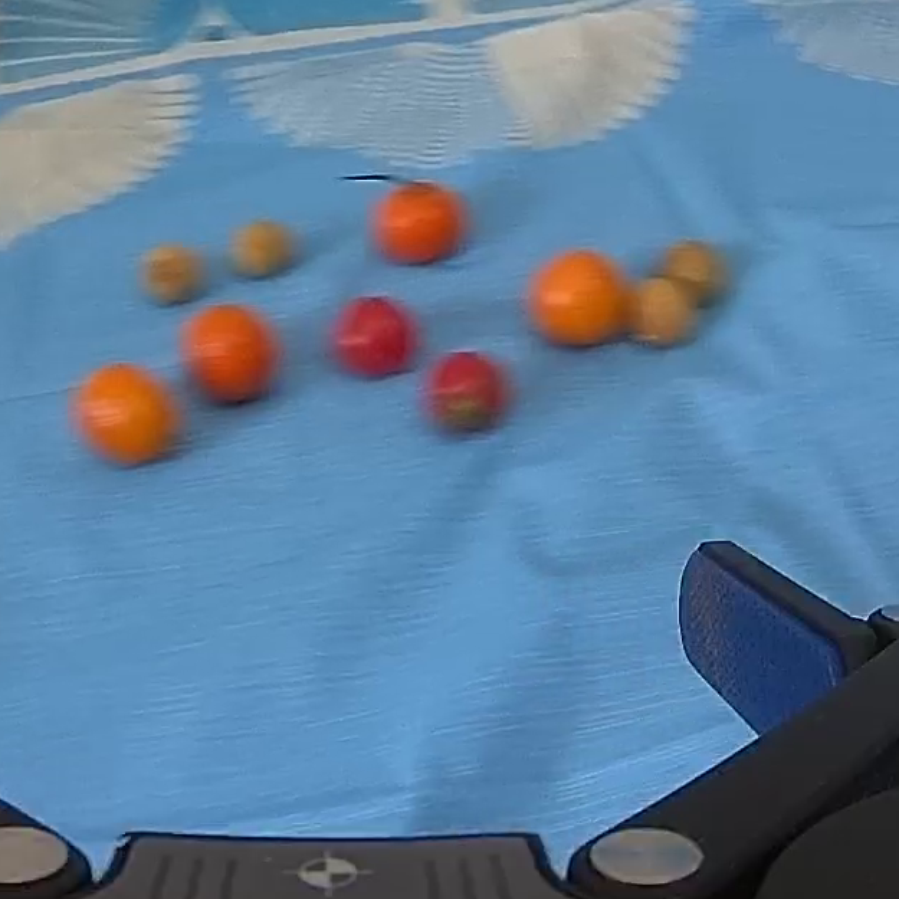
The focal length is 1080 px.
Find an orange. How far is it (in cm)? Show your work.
Location: (124, 407)
Edges: (88, 376), (165, 453)
Size in pixels = √((165 - 88)² + (453 - 376)²) = 109 px
Physical size ≈ 4.1 cm
Distance from the camera = focal length · physical size / size in pixels = 1080 · 4.1 / 109 = 40.6 cm
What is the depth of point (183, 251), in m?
0.47
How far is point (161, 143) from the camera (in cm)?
58.4
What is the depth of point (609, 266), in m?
0.41
